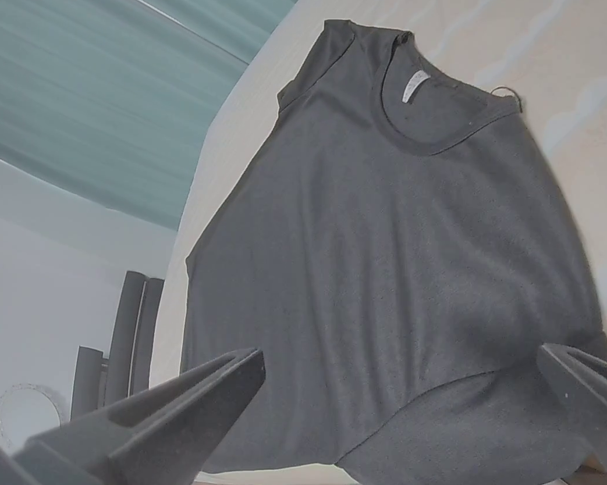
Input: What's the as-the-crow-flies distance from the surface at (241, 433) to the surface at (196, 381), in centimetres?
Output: 27.7 cm
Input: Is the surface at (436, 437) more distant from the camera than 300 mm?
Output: no
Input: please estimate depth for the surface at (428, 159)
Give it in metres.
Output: 0.185 m
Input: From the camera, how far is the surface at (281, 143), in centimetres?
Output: 43.3 cm
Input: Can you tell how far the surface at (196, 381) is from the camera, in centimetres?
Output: 8.0 cm
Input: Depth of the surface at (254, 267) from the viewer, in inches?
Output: 15.1 in
